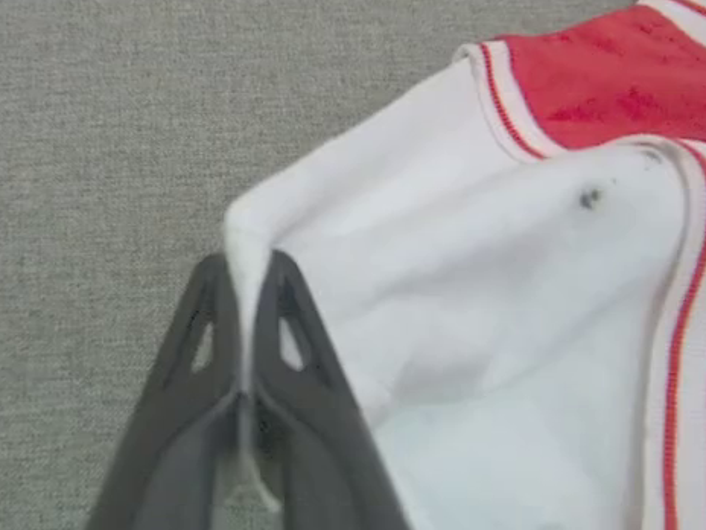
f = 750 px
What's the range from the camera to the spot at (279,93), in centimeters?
21 centimeters or so.
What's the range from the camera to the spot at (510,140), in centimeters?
Its depth is about 19 centimeters.
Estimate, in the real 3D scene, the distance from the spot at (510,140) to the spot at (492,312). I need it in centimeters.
It's about 5 centimeters.
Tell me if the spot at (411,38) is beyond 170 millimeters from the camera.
Yes.
